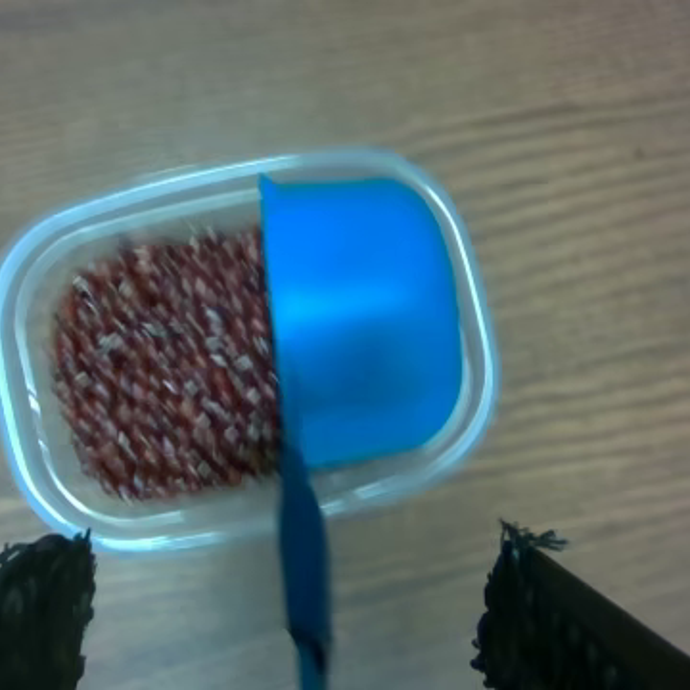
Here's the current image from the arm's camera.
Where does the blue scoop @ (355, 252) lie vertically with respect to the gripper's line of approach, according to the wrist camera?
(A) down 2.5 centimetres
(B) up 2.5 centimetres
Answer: (B) up 2.5 centimetres
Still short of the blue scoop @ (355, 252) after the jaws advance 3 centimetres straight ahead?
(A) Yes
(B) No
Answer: (A) Yes
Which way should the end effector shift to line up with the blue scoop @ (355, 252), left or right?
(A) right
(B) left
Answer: (A) right
